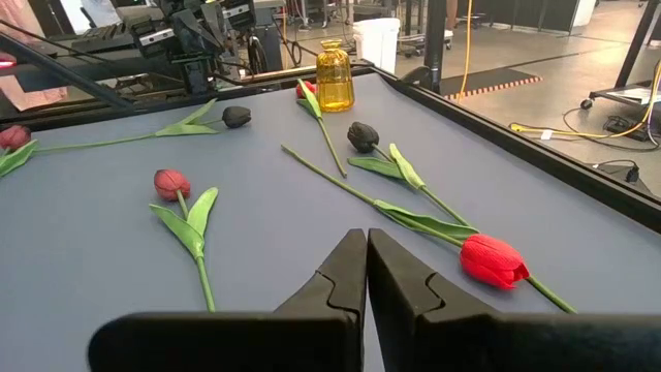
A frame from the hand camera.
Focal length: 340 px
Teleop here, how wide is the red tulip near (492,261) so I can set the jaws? 3.3 cm
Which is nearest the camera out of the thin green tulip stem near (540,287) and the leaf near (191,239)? the thin green tulip stem
